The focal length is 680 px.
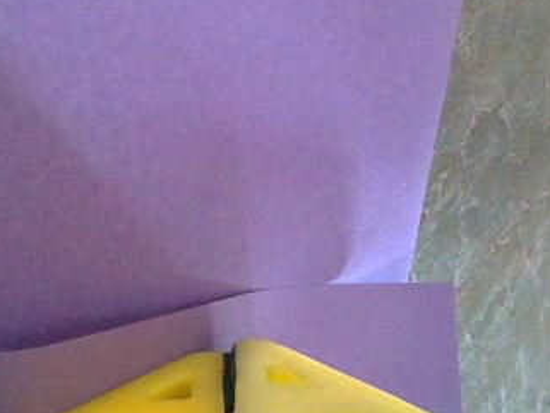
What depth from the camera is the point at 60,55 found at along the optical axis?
0.068 m

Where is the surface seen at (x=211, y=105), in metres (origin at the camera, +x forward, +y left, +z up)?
(0.086, 0.008, 0.013)

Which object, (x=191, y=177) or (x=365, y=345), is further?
(x=365, y=345)

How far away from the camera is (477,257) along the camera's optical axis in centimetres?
16.1

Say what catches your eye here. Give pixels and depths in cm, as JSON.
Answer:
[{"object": "purple paper", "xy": [208, 26], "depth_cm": 8.2}]

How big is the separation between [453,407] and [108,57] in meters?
0.113

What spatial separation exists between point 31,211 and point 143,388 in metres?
0.025

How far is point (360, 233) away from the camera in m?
0.119

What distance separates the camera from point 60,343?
7.5 centimetres

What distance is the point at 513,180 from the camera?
16.9cm

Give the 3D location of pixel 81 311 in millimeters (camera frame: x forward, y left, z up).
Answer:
(78, 22, -12)

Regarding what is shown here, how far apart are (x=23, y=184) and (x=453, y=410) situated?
0.114m

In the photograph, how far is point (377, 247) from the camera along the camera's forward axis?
0.125 metres

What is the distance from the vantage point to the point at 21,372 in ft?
0.236

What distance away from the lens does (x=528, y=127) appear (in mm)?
171

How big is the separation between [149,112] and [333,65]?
36 mm

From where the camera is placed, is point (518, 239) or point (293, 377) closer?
point (293, 377)

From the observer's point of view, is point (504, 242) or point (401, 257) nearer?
point (401, 257)
